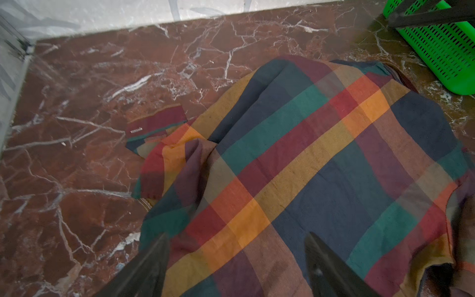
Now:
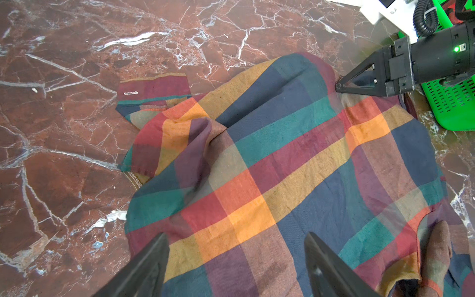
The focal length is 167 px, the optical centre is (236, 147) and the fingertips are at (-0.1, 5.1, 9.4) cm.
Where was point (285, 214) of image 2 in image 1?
[278, 212]
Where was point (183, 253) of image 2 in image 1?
[192, 265]
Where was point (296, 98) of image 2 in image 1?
[274, 99]
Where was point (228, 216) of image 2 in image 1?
[228, 225]
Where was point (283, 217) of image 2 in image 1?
[277, 216]
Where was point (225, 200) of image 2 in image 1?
[221, 210]
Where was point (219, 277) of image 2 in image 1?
[228, 285]
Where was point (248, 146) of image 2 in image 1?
[233, 156]
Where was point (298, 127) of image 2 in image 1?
[280, 127]
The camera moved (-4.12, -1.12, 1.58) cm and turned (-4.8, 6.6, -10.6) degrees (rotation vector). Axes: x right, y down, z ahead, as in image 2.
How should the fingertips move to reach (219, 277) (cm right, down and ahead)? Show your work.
Match in image 1: (228, 285)
Lens distortion: small
Without the rotation = (228, 285) rotated by (4.8, -6.6, 10.6) degrees = (187, 260)
Disparity in x = 187 - 219 = -32 px
Pixels from centre = 187 - 236 = -49 px
Depth = (focal length * move right - pixels from centre * move ahead) / disparity = (167 * (-4.12) - (-49) * 1.58) / (-32) = (-688.04 - (-77.42)) / (-32) = -610.62 / (-32) = 19.1 cm
Right of the camera: about -1.9 cm
Down from the camera: about 13.9 cm
Offset = (right, down, depth) - fingertips = (-1.9, 13.9, 19.1) - (-0.1, 5.1, 9.4) = (-1.8, 8.8, 9.7) cm
Between the fingers? no
